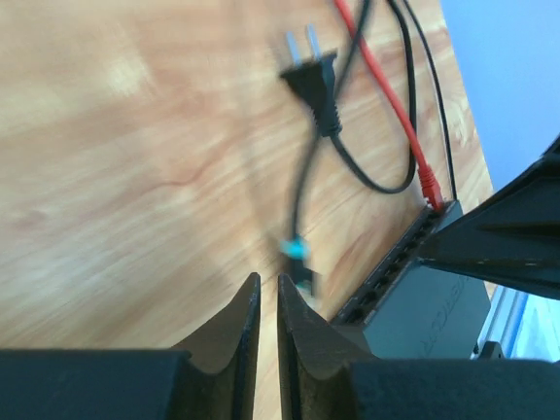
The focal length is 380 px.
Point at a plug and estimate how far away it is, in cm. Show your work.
Location: (310, 78)
Opposite edges: (286, 83), (335, 80)
Apparent size = √((335 − 286)² + (83 − 80)²) = 49 px
Physical size ≈ 2.6 cm
Distance = focal length × physical size ÷ apparent size = 380 × 2.6 ÷ 49 = 20.2 cm
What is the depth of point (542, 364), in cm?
3.3
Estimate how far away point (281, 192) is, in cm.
19.4
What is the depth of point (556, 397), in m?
0.031
